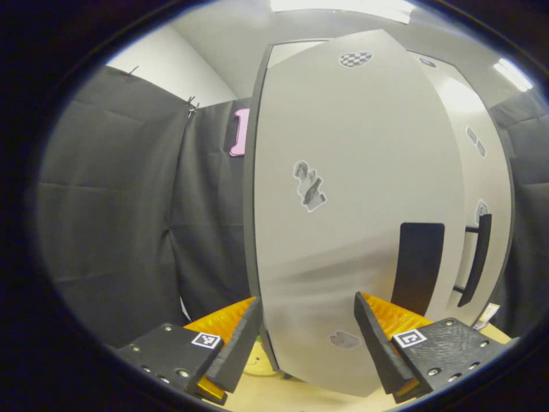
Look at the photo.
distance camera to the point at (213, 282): 86.1 centimeters
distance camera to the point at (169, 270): 78.8 centimeters
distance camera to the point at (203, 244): 87.4 centimeters
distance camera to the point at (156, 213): 79.1 centimeters
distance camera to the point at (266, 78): 29.0 centimeters
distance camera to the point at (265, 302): 27.7 centimeters
